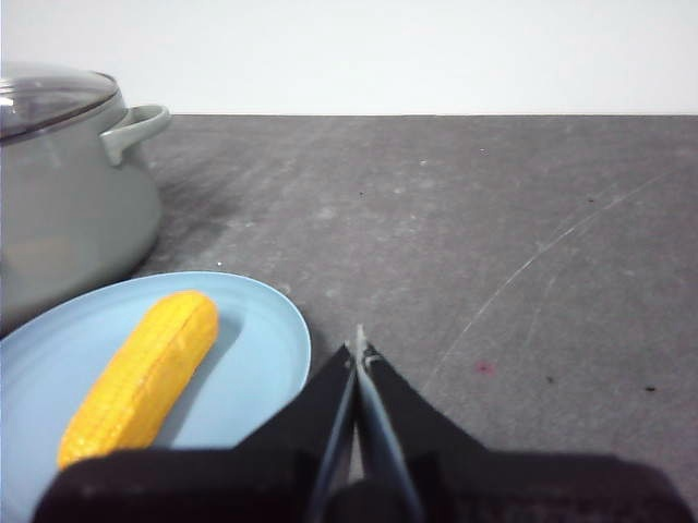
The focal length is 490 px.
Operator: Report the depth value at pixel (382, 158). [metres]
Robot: ~0.597 metres.
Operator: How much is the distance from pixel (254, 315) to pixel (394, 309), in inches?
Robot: ~3.8 inches.
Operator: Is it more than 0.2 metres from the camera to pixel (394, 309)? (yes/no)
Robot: Yes.
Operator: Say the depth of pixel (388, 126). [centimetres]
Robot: ~70.3 centimetres.
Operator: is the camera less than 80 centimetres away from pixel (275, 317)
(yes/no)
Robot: Yes.
